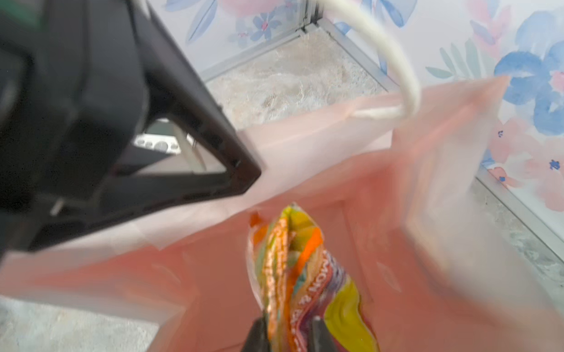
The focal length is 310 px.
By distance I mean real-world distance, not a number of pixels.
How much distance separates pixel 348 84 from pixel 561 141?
0.279m

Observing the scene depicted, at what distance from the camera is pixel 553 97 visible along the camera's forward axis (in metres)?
0.333

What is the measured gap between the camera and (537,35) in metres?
0.318

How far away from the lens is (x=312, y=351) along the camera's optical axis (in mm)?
74

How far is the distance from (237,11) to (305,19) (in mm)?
147

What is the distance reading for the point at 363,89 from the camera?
48.8cm

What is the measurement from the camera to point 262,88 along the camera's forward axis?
0.484 metres

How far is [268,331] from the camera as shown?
82mm

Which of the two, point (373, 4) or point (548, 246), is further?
point (373, 4)

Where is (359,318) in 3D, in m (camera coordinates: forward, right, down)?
(0.110, 0.027, 0.046)

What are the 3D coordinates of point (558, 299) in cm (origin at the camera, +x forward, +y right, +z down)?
(35.5, 32.0, 13.3)

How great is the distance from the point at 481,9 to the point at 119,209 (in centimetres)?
43.0

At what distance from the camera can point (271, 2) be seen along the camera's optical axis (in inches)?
21.32

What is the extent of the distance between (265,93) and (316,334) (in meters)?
0.434

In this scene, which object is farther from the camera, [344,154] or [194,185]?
[344,154]

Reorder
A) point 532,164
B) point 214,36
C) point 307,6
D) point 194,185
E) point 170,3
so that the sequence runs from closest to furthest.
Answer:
1. point 194,185
2. point 532,164
3. point 170,3
4. point 214,36
5. point 307,6

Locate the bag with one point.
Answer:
(420,265)

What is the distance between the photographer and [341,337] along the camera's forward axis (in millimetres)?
101
